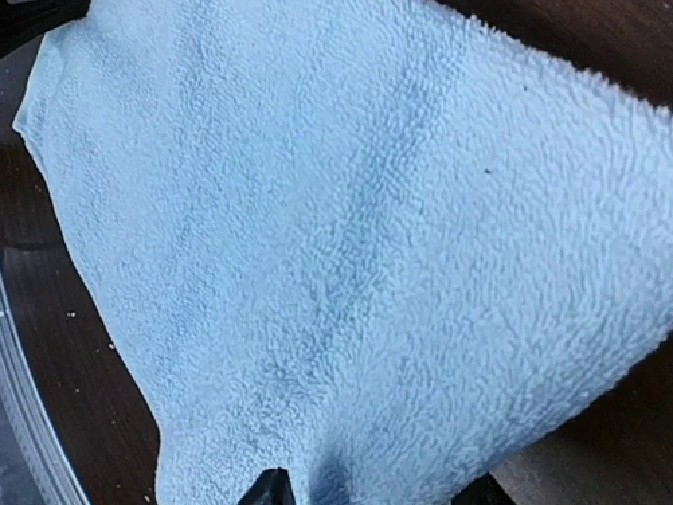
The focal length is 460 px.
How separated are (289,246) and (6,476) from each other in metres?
0.615

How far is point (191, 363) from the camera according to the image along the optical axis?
0.149 meters

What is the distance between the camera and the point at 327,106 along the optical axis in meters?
0.107

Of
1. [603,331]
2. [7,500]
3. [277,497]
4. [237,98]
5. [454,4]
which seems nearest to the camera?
[603,331]

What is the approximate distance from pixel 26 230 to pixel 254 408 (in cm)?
27.7

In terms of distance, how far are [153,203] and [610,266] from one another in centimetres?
14.8

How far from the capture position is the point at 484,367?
6.8 centimetres

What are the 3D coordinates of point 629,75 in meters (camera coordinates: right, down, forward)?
(0.068, -0.041, 0.085)

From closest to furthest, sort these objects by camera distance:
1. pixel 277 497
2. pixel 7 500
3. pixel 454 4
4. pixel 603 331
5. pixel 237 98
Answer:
pixel 603 331 < pixel 277 497 < pixel 454 4 < pixel 237 98 < pixel 7 500

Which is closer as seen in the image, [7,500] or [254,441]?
[254,441]

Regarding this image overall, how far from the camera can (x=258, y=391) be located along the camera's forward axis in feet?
0.394

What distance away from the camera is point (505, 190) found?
0.069 m

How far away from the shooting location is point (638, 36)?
0.083 meters

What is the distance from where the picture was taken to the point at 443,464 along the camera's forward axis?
74 millimetres

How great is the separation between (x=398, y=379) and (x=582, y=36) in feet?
0.297

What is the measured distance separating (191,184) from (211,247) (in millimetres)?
22

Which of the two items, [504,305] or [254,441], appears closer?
[504,305]

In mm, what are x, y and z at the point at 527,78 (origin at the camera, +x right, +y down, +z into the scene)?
(32, -29, 68)

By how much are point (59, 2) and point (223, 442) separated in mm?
236

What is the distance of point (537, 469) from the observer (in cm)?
10.3

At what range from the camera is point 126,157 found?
0.167 m

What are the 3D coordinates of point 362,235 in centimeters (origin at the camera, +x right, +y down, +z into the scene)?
(0.6, -0.4, 10.0)
